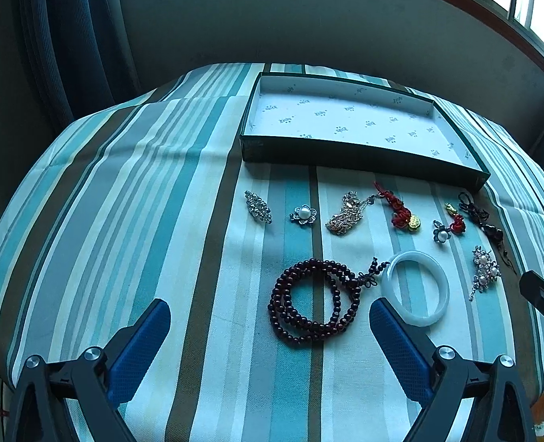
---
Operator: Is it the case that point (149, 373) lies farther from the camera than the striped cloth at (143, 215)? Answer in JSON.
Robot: {"estimate": false}
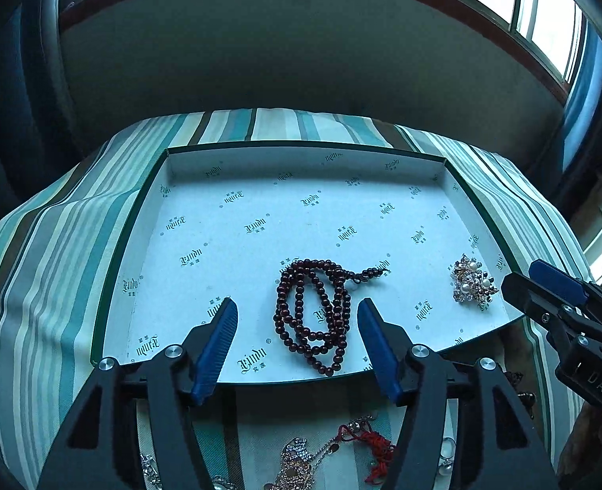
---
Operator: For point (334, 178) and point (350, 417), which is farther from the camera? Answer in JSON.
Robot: {"estimate": "point (334, 178)"}
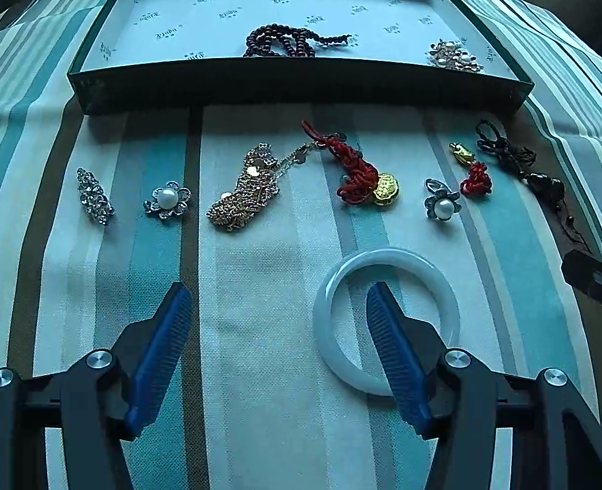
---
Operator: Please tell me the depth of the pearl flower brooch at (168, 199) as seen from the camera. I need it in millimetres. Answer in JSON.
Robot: {"estimate_mm": 163}
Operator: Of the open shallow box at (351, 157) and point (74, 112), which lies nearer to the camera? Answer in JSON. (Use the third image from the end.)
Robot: {"estimate": "open shallow box at (351, 157)"}
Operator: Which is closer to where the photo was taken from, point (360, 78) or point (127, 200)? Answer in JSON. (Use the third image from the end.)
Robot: {"estimate": "point (127, 200)"}
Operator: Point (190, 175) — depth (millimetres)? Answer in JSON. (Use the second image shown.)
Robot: {"estimate_mm": 232}
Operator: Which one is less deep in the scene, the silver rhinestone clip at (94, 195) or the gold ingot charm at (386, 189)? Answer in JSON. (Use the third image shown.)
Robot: {"estimate": "silver rhinestone clip"}
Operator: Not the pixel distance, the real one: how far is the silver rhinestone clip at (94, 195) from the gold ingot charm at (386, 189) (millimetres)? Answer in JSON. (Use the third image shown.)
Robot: {"estimate_mm": 154}
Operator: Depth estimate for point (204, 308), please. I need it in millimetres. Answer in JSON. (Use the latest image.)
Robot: {"estimate_mm": 149}
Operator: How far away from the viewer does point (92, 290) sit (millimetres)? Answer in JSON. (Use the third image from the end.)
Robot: {"estimate_mm": 171}
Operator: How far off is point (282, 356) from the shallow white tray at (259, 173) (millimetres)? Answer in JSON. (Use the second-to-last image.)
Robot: {"estimate_mm": 179}
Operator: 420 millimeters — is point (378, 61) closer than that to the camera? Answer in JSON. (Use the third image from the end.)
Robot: {"estimate": false}
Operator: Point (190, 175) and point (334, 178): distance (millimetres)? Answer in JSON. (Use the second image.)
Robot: {"estimate_mm": 154}
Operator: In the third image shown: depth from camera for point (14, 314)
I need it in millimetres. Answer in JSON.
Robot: {"estimate_mm": 130}
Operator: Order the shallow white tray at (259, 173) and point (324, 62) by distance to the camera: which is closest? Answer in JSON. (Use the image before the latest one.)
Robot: {"estimate": "shallow white tray at (259, 173)"}
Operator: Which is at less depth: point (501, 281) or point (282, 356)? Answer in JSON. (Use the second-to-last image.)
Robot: {"estimate": "point (282, 356)"}
